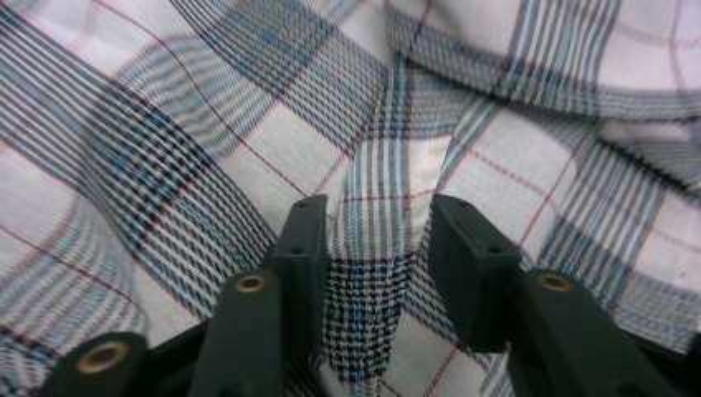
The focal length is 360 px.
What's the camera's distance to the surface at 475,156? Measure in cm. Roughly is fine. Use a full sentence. The picture puts the surface at 475,156 at a depth of 12 centimetres.
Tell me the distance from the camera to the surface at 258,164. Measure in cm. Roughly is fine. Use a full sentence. Along the camera's viewing axis, the surface at 258,164 is 12 centimetres out.
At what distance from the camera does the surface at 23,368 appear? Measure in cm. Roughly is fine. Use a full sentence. In camera coordinates, the surface at 23,368 has a depth of 10 centimetres.
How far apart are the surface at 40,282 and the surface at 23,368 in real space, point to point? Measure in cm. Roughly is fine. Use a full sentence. From the surface at 40,282 to the surface at 23,368 it is 2 centimetres.
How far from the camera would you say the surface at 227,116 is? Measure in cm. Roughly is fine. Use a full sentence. Relative to the camera, the surface at 227,116 sits at a depth of 12 centimetres.
